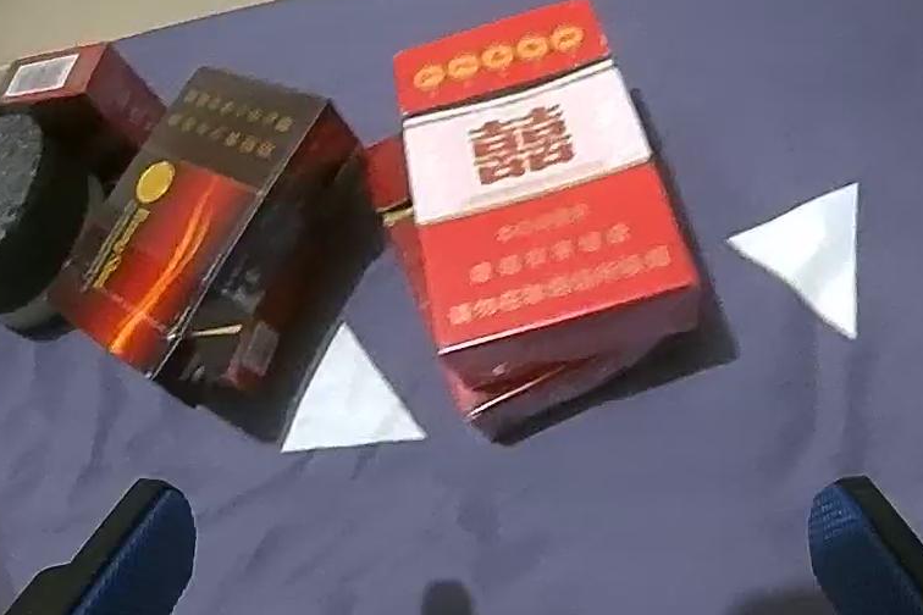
What's the minimum gripper opening that fits around the red cigarette pack at (548,234)?
Close to 2.4 inches.
